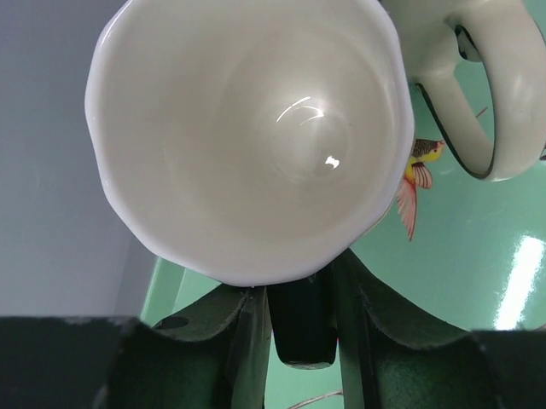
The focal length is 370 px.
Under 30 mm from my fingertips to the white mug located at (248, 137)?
Nope.

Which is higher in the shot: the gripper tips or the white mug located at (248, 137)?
The white mug located at (248, 137).

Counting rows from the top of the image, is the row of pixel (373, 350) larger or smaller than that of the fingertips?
Larger.

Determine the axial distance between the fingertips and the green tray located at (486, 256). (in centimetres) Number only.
2.0

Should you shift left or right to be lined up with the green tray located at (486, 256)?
right

